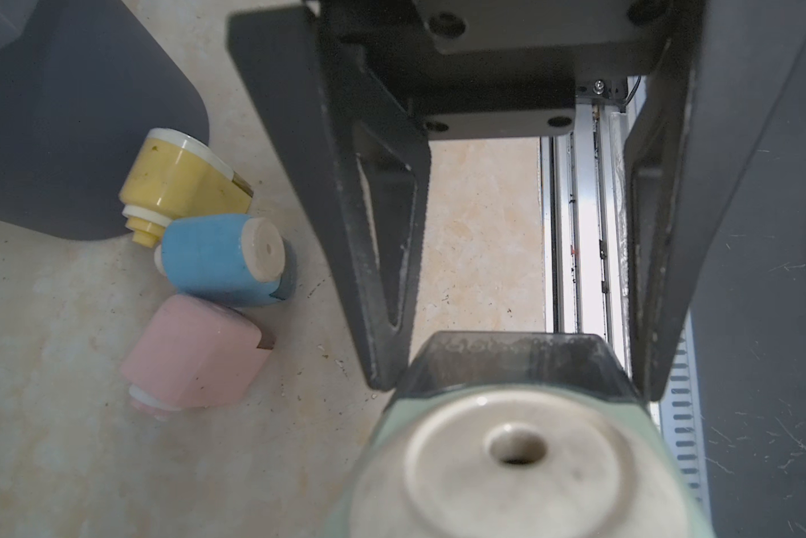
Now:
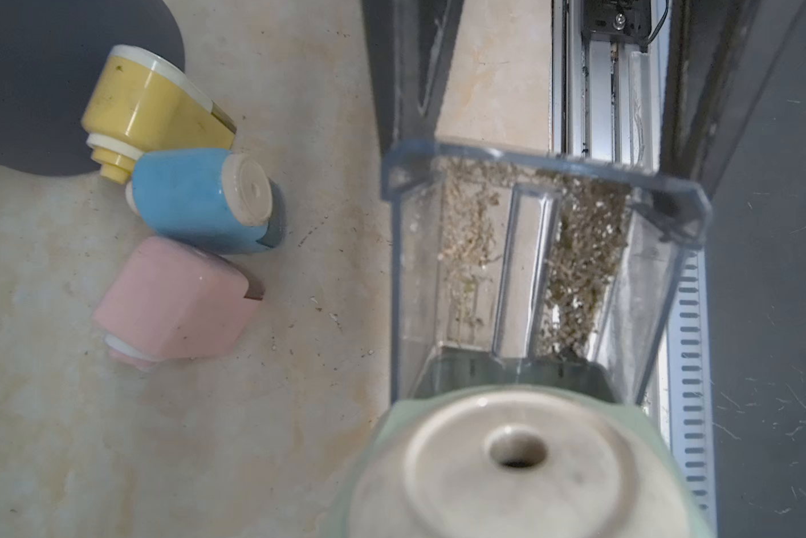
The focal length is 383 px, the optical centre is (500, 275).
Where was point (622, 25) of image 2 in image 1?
[601, 90]
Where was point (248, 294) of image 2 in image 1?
[260, 344]
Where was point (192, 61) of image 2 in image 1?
[216, 134]
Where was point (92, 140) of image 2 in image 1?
[127, 211]
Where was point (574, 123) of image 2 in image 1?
[561, 176]
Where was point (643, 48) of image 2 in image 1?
[621, 108]
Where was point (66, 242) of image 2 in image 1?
[95, 300]
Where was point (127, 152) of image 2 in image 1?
[158, 220]
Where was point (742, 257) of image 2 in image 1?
[724, 295]
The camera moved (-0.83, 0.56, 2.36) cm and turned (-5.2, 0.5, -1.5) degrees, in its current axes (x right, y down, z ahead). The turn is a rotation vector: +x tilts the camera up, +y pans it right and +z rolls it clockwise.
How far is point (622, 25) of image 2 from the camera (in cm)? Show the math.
Match in image 1: (601, 90)
Lens distortion: small, but non-square pixels can throw off triangulation
Estimated depth ≈ 37.2 cm
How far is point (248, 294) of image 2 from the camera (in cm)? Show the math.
Match in image 1: (260, 344)
Lens distortion: small
Without the rotation = (260, 344) rotated by (5.2, -0.5, 1.5) degrees = (257, 303)
Disparity in x = 257 - 248 = 9 px, too small to triangulate
Estimated depth ≈ 29.7 cm
